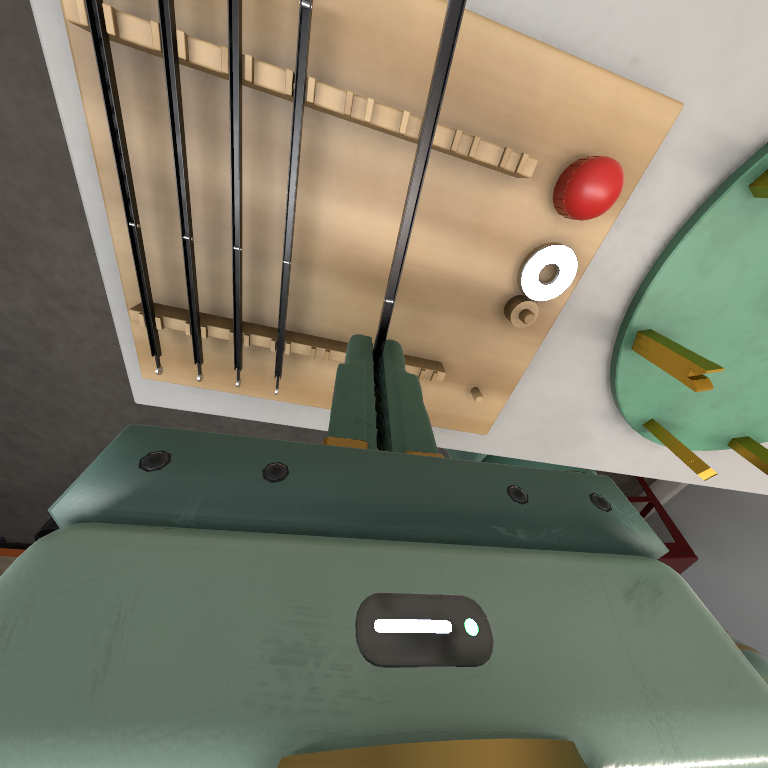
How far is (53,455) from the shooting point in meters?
1.36

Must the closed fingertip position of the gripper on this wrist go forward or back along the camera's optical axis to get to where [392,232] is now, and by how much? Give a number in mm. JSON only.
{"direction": "forward", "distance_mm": 24}

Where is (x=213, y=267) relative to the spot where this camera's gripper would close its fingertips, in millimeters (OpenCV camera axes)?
(-97, -55, 31)

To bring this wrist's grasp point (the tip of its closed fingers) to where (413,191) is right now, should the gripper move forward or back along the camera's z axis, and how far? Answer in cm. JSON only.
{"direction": "back", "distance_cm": 5.1}

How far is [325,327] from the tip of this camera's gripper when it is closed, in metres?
0.07

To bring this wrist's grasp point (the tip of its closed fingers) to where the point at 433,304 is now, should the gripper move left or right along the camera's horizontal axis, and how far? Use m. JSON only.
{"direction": "right", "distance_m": 0.038}

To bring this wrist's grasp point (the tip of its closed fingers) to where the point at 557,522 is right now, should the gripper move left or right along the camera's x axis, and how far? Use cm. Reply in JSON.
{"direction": "right", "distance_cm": 4.1}

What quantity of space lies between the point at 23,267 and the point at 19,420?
71.8cm

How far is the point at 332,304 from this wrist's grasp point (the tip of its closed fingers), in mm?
66

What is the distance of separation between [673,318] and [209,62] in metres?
0.31

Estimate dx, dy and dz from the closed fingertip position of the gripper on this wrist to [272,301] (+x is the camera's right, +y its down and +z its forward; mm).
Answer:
(-66, -38, 44)

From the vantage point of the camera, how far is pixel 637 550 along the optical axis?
6.1 centimetres

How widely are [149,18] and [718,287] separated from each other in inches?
13.87

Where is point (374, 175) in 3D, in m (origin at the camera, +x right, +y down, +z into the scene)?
(-0.005, -0.110, 0.161)

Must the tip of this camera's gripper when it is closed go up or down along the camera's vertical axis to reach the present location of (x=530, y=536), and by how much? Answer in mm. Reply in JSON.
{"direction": "down", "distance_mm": 44}

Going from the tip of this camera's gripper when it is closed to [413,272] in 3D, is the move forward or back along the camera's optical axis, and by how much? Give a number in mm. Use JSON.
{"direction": "forward", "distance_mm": 38}

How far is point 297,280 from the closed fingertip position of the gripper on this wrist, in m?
0.08

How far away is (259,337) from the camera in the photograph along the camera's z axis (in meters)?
0.19

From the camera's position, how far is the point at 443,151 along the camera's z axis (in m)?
0.15

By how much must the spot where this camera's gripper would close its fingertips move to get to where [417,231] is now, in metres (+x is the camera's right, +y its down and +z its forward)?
(0.025, -0.074, 0.025)
